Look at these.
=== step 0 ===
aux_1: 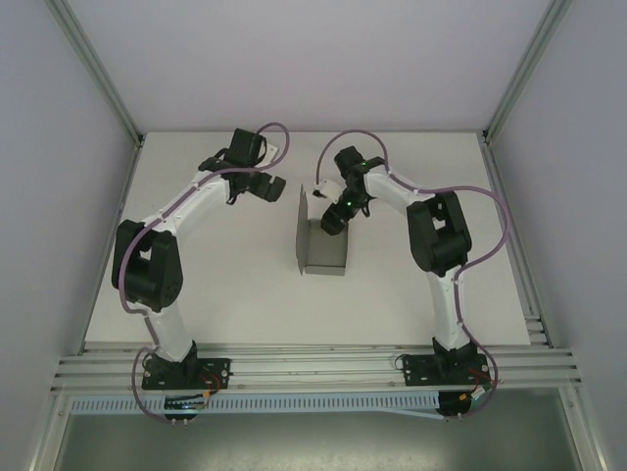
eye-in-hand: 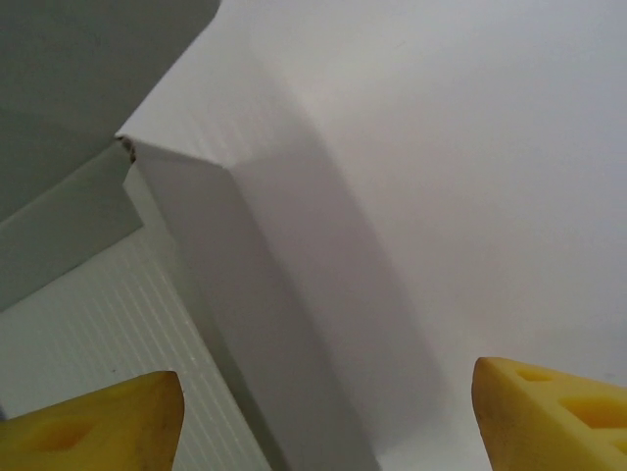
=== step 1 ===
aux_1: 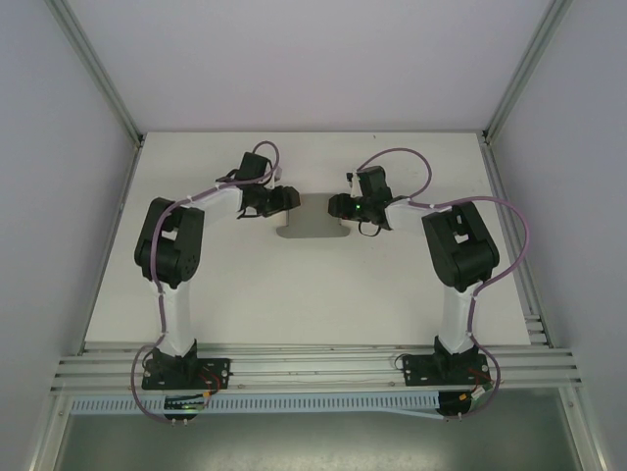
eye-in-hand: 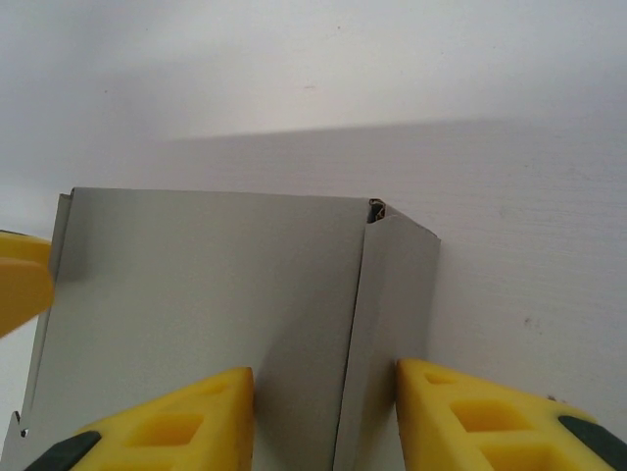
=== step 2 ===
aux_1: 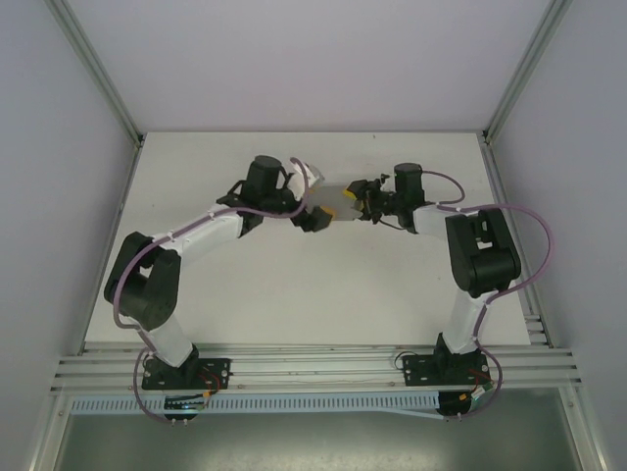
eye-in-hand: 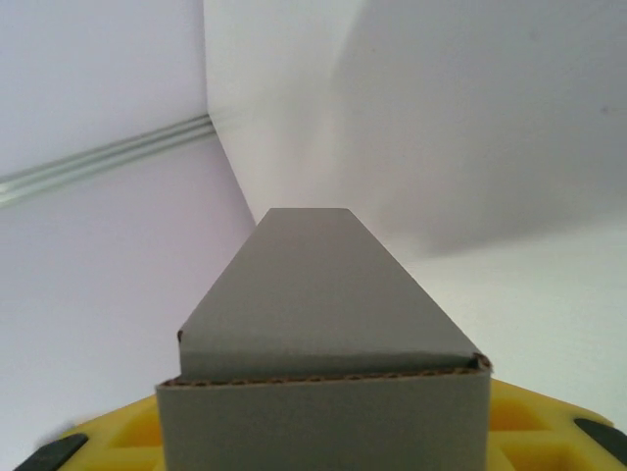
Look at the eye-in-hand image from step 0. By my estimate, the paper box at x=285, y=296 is 0.115 m from the camera.
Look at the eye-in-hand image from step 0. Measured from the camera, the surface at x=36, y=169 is 0.072 m away.
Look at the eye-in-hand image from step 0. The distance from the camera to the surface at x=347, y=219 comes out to 0.114 m.
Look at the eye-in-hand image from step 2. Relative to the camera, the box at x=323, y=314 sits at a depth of 0.065 m.
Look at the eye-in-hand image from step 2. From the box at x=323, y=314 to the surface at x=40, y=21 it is 0.449 m.
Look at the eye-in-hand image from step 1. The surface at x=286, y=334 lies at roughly 0.091 m from the camera.
